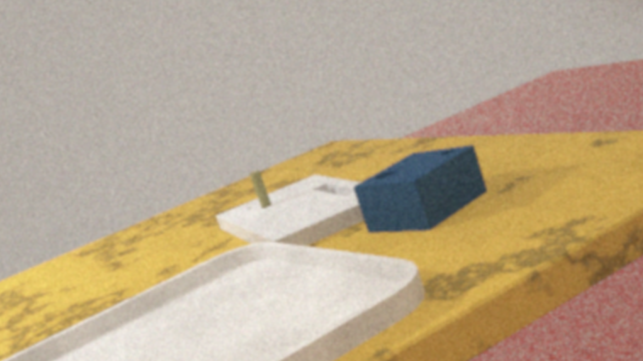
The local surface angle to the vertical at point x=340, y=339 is 0 degrees.
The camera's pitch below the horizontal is 11 degrees.
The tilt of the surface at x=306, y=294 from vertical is 90 degrees.
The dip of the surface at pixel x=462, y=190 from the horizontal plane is 90 degrees.
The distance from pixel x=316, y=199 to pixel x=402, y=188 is 17.8 cm.
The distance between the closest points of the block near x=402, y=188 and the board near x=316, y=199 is 1.8 cm.
